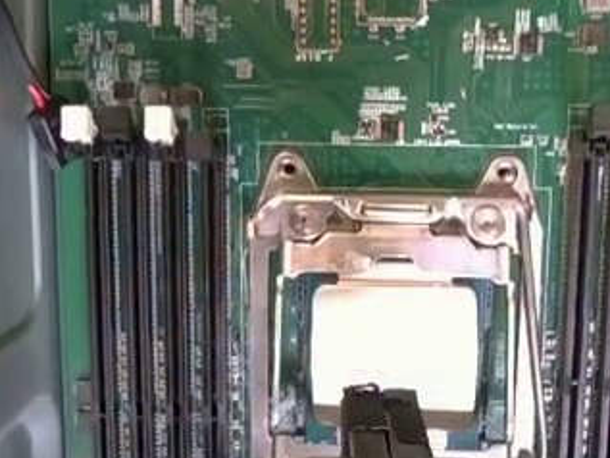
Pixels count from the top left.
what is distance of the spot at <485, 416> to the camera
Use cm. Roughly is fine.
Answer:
20 centimetres
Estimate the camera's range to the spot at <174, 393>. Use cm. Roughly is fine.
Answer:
21 centimetres
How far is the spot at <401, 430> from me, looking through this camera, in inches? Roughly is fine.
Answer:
5 inches
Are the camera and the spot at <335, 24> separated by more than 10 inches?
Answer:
No
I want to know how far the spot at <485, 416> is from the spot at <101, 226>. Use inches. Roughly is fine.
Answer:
4 inches
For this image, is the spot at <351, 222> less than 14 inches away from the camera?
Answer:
Yes
